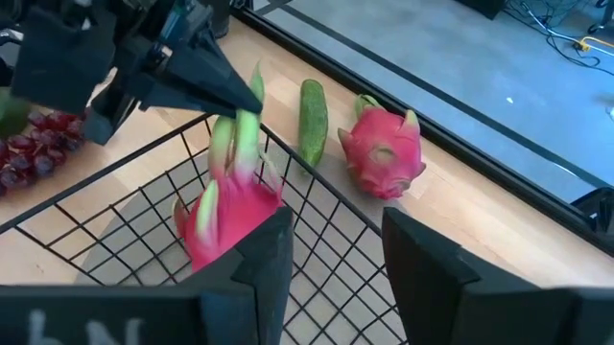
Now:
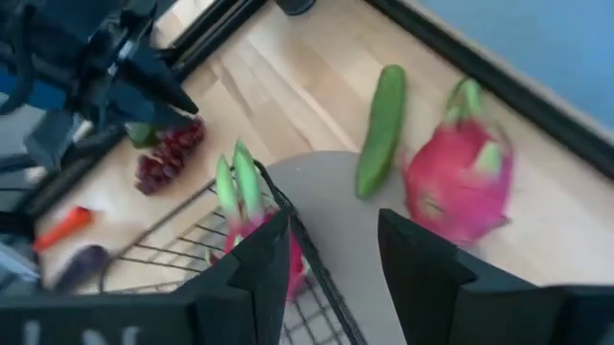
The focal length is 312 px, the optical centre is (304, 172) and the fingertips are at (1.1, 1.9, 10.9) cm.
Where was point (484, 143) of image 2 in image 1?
[404, 113]
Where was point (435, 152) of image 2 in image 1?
[373, 120]
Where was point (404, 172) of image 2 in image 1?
[349, 139]
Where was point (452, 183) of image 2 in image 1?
[394, 135]
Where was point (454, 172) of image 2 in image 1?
[393, 129]
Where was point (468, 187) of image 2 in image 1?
[405, 137]
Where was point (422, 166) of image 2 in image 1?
[365, 129]
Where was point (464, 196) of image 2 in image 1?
[404, 143]
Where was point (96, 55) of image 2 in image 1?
out of view
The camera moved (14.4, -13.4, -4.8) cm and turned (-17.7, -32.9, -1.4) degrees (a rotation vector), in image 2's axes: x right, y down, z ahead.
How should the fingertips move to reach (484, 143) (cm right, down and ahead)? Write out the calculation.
Same point in image 1: (404, 113)
Lens distortion: small
With the camera's turn undone = (404, 113) rotated by (17.7, 32.9, 1.4) degrees = (740, -62)
Shift in x = 740 − 484 = 256 px
Pixels from centre = 740 − 304 = 436 px
Depth = (focal length × move right − pixels from centre × move ahead) / shift = (312 × 14.4 − 436 × (-4.8)) / 256 = (4492.8 − (-2092.8)) / 256 = 6585.6 / 256 = 25.7 cm
Right of the camera = (x − centre x) × depth / focal length = (484 − 304) × 25.7 / 312 = 14.8 cm
Down from the camera = (y − centre y) × depth / focal length = (143 − 172) × 25.7 / 312 = -2.4 cm
From the fingertips = (right, down, depth) − fingertips = (14.8, -2.4, 25.7) − (1.1, 1.9, 10.9) = (13.7, -4.3, 14.8) cm
If I closed now, would that point be between the fingertips? no
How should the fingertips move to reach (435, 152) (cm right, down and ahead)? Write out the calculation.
Same point in image 1: (373, 120)
Lens distortion: small
With the camera's turn undone = (373, 120) rotated by (17.7, 32.9, 1.4) degrees = (658, -34)
Shift in x = 658 − 435 = 223 px
Pixels from centre = 658 − 304 = 354 px
Depth = (focal length × move right − pixels from centre × move ahead) / shift = (312 × 14.4 − 354 × (-4.8)) / 223 = (4492.8 − (-1699.2)) / 223 = 6192 / 223 = 27.8 cm
Right of the camera = (x − centre x) × depth / focal length = (435 − 304) × 27.8 / 312 = 11.7 cm
Down from the camera = (y − centre y) × depth / focal length = (152 − 172) × 27.8 / 312 = -1.8 cm
From the fingertips = (right, down, depth) − fingertips = (11.7, -1.8, 27.8) − (1.1, 1.9, 10.9) = (10.6, -3.7, 16.9) cm
If I closed now, would that point be between the fingertips? no
